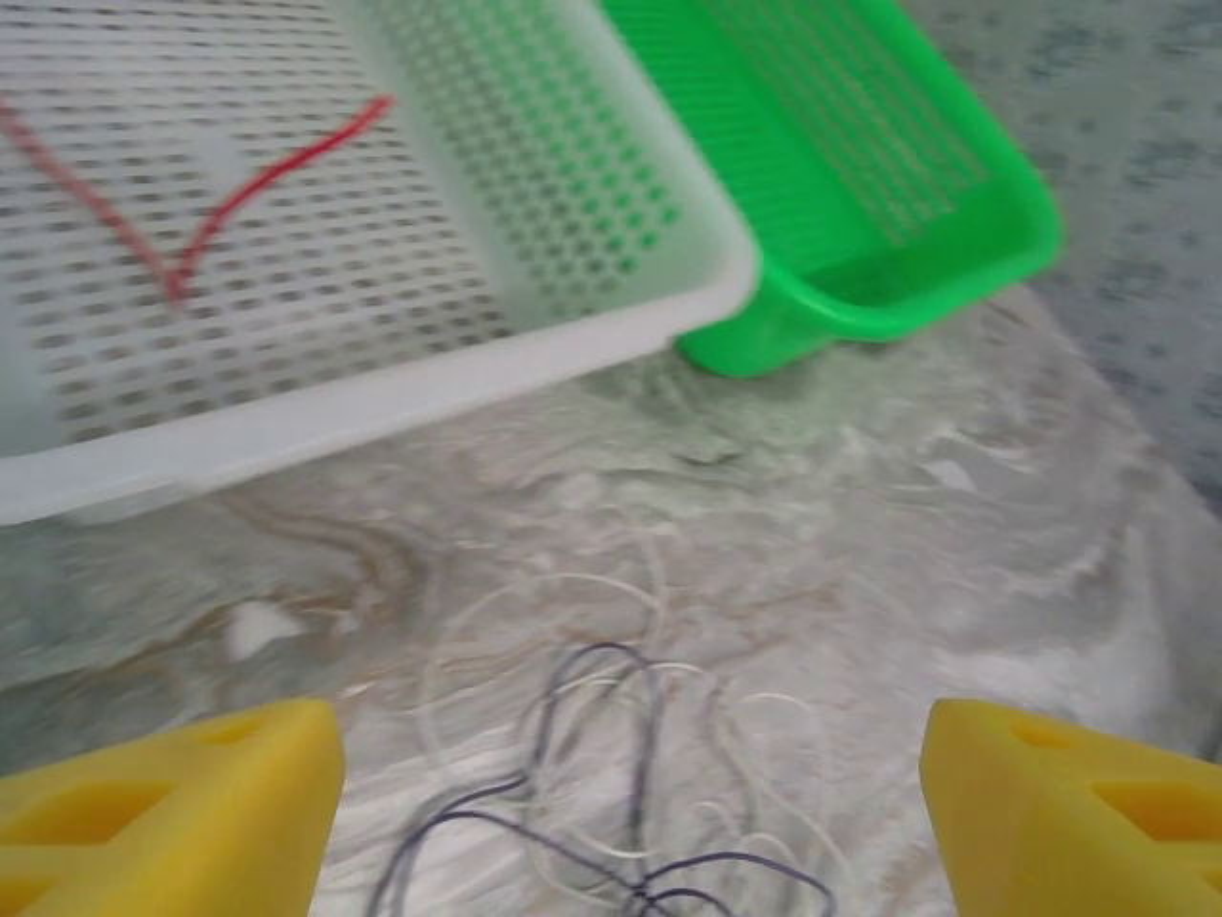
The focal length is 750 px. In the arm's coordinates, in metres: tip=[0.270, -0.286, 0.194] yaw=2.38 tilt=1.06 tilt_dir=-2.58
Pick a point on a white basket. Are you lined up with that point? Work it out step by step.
White basket: pixel (527, 228)
Where the gripper would land, going straight down: (398, 852)
Gap right in the picture ≈ 0.011 m
Gap up in the picture ≈ 0.247 m
Picture right, in the arm's axes = (cos(yaw), sin(yaw)) = (cos(2.38), sin(2.38)) = (-0.724, 0.690)
Picture up, in the arm's axes = (-sin(yaw), cos(yaw)) = (-0.690, -0.724)
Move = gap right · picture right + gap up · picture up = 0.011 · (-0.724, 0.690) + 0.247 · (-0.690, -0.724) = (-0.178, -0.171) m
Goal = tip + move = (0.270, -0.286) + (-0.178, -0.171) = (0.092, -0.457) m
Distance to move = √((-0.178)² + (-0.171)²) = 0.247 m
Lined up (within 0.02 m)? 0.247 ≥ 0.02, so no
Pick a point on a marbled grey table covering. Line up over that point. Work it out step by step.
Marbled grey table covering: pixel (888, 530)
Where the gripper would land, going straight down: (398, 852)
Gap right in the picture ≈ 0.224 m
Gap up in the picture ≈ 0.158 m
Picture right, in the arm's axes = (cos(yaw), sin(yaw)) = (cos(2.38), sin(2.38)) = (-0.724, 0.690)
Picture up, in the arm's axes = (-sin(yaw), cos(yaw)) = (-0.690, -0.724)
Move = gap right · picture right + gap up · picture up = 0.224 · (-0.724, 0.690) + 0.158 · (-0.690, -0.724) = (-0.271, 0.040) m
Goal = tip + move = (0.270, -0.286) + (-0.271, 0.040) = (-0.001, -0.246) m
Distance to move = √((-0.271)² + 0.040²) = 0.274 m
Lined up before moving (within 0.02 m)? 0.274 ≥ 0.02, so no
